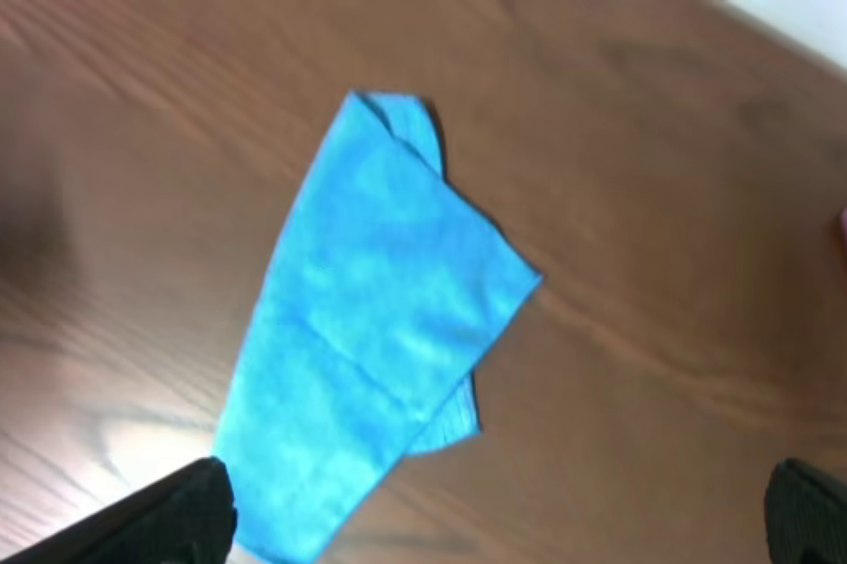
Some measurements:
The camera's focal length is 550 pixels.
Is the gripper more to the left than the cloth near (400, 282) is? Nope.
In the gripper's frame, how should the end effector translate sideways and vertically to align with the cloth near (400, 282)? Left 0.073 m, then down 0.092 m.
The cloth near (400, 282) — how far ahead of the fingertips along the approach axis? About 0.325 m.
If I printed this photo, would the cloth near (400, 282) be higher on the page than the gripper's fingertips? Yep.
